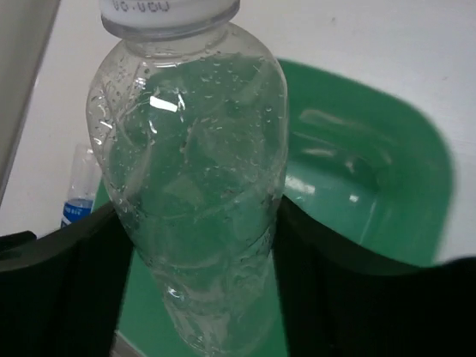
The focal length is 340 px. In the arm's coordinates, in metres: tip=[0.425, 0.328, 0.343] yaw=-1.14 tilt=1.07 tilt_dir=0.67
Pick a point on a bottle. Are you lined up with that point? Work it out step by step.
Bottle: at (189, 202)
Spot straight below the gripper: (204, 193)
Error right in the picture ≈ 0.008 m (measured in the arm's xy plane; from this camera angle, the point appears left of the landing spot)
Error up in the picture ≈ -0.004 m
Picture right, in the arm's axes = (cos(yaw), sin(yaw)) = (cos(-1.14), sin(-1.14)) = (0.418, -0.909)
Picture up, in the arm's axes = (-sin(yaw), cos(yaw)) = (0.909, 0.418)
Move = error right × picture right + error up × picture up = 0.008 × (0.418, -0.909) + (-0.004) × (0.909, 0.418) = (0.000, -0.009) m
Goal = tip + move = (0.425, 0.328) + (0.000, -0.009) = (0.425, 0.319) m
Distance to move = √(0.000² + (-0.009)²) = 0.009 m
Lined up (within 0.02 m)? 0.009 < 0.02, so yes
